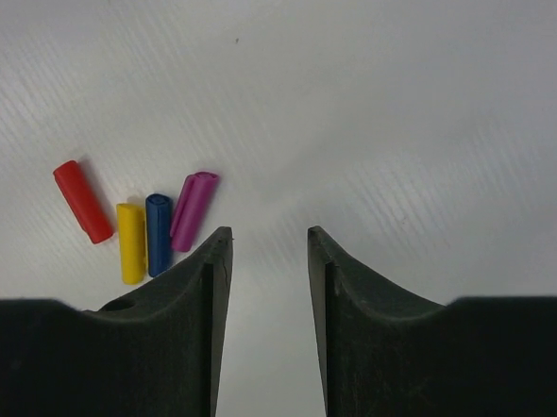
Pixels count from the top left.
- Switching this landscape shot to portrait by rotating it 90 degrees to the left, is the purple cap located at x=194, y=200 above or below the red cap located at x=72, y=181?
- Above
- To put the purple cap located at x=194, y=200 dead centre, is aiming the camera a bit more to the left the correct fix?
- Yes
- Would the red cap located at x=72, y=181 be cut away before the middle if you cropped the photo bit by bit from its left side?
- Yes
